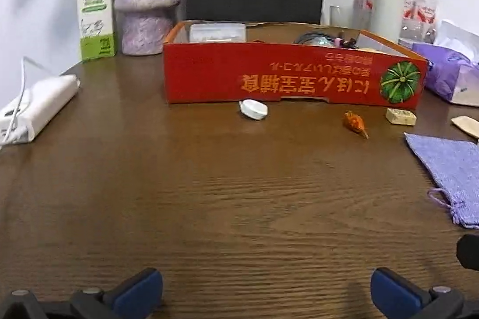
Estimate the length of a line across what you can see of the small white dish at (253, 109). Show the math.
Physical size ≈ 3.0 cm
Edge pixels: (239, 105), (267, 114)
Size in the image = √((267 - 239)² + (114 - 105)²) = 29 px
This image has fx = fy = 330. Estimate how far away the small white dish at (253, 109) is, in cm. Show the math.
Depth = focal length · physical size / size in the image = 330 · 3.0 / 29 = 34.1 cm
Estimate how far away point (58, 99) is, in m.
0.33
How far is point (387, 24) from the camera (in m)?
0.55
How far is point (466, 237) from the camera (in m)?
0.16
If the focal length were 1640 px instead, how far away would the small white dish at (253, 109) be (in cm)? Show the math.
Depth = focal length · physical size / size in the image = 1640 · 3.0 / 29 = 169.7 cm
